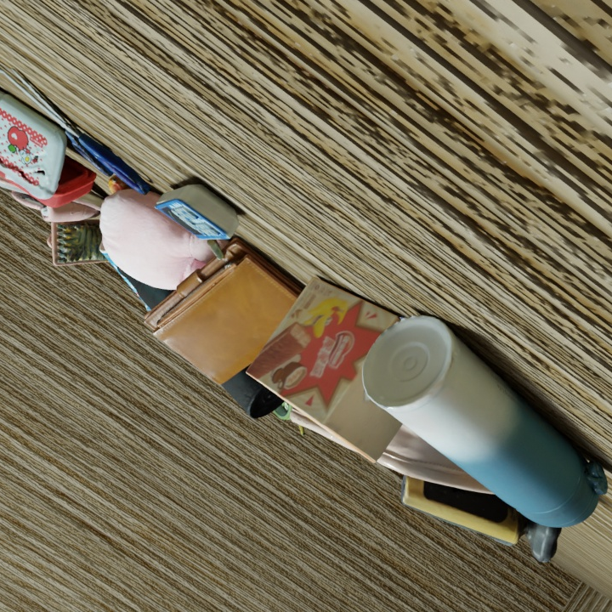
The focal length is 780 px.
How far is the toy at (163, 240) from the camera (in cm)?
75.9
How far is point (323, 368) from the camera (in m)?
0.55
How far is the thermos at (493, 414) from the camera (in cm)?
52.3
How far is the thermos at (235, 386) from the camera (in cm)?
83.2
